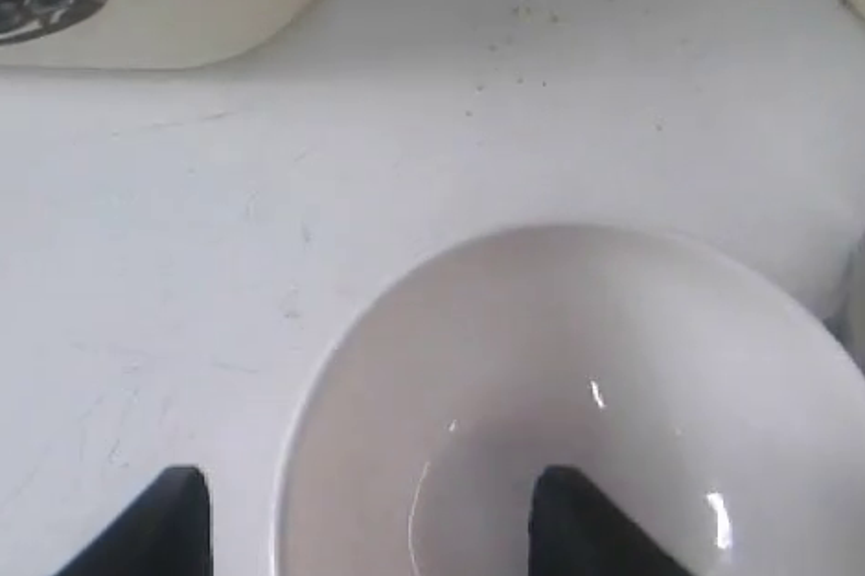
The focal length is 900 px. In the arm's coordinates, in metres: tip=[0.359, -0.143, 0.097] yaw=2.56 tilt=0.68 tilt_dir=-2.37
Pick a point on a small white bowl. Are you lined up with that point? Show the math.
Small white bowl: pixel (628, 357)
Where the gripper would land if lowered straight down: (330, 542)
Gap right in the picture ~ 0.067 m
Gap up in the picture ~ 0.040 m
Picture right, in the arm's axes = (cos(yaw), sin(yaw)) = (cos(2.56), sin(2.56)) = (-0.836, 0.549)
Picture up, in the arm's axes = (-sin(yaw), cos(yaw)) = (-0.549, -0.836)
Move = gap right * picture right + gap up * picture up = 0.067 * (-0.836, 0.549) + 0.040 * (-0.549, -0.836) = (-0.078, 0.003) m
Goal = tip + move = (0.359, -0.143) + (-0.078, 0.003) = (0.281, -0.140) m
Length of the move = sqrt((-0.078)**2 + 0.003**2) = 0.078 m
Lined up (within 0.02 m)? 0.078 >= 0.02, so no
